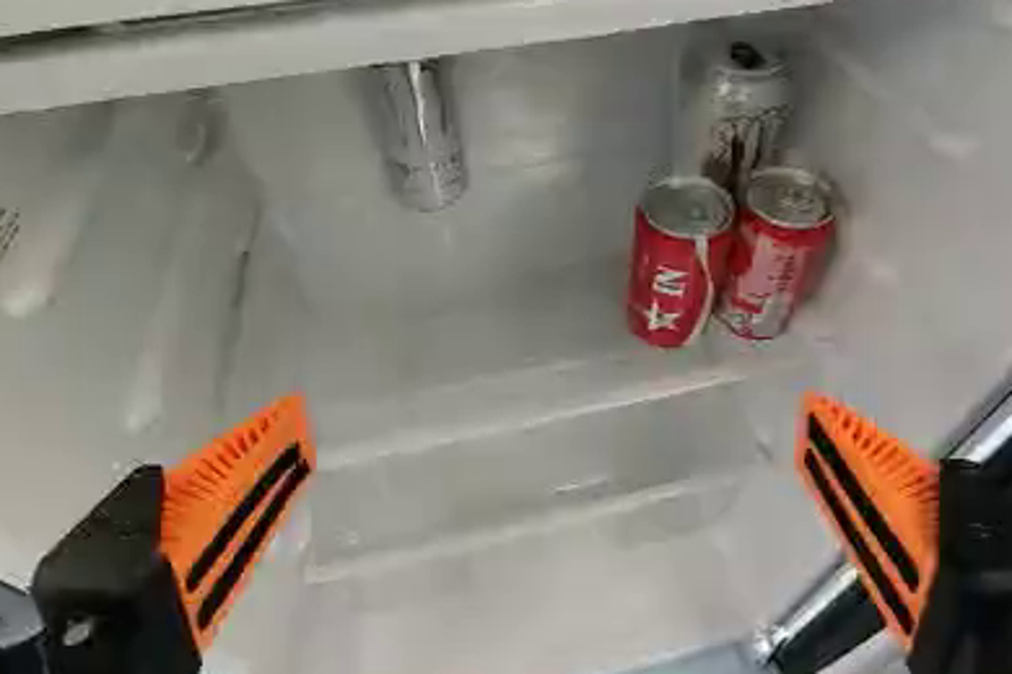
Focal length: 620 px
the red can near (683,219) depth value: 34.5 centimetres
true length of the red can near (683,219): 10.7 centimetres
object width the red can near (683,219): 5.3 centimetres
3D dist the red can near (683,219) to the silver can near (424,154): 21.2 centimetres
